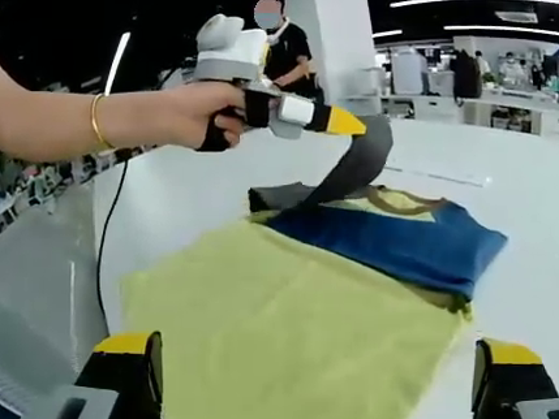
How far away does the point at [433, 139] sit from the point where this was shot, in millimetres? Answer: 707 millimetres
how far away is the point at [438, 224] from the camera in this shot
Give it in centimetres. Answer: 31.5 centimetres
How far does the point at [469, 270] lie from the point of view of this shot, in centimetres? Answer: 22.0 centimetres
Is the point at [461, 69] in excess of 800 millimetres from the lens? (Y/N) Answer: Y
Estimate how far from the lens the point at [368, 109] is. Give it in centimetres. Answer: 271.9 centimetres
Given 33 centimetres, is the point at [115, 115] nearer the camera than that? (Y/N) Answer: Y
